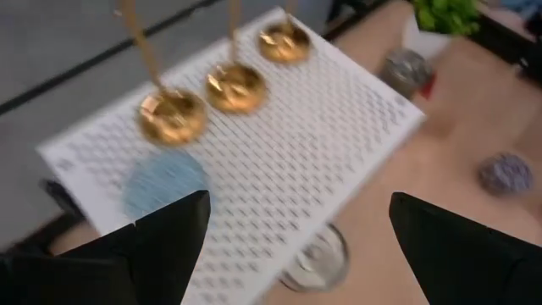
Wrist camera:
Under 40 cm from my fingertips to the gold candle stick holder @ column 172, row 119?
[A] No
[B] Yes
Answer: B
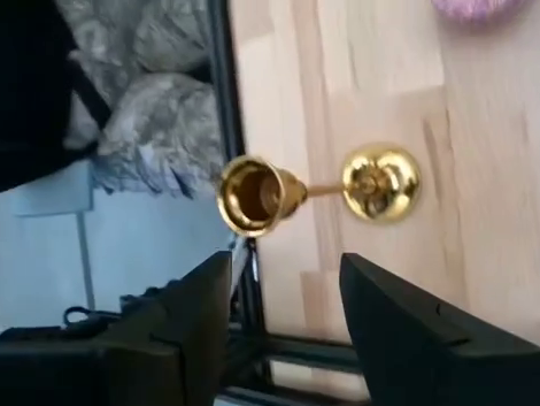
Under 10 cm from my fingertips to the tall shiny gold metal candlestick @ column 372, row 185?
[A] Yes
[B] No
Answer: B
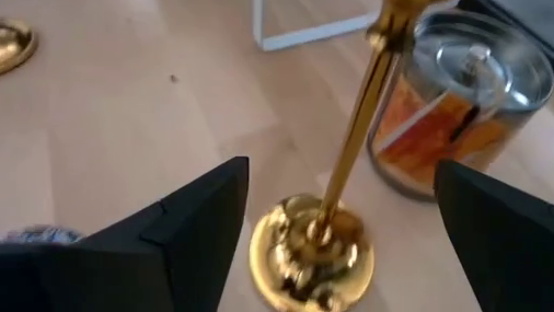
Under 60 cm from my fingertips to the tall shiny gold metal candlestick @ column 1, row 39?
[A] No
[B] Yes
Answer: B
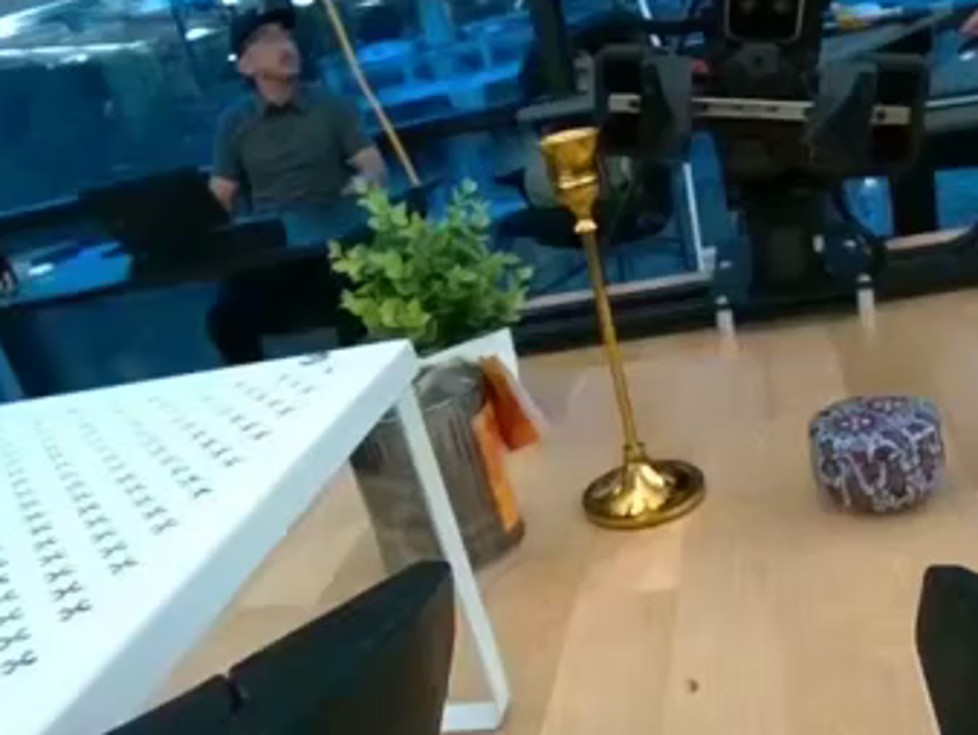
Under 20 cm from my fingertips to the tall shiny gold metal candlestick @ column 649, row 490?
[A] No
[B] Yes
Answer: A
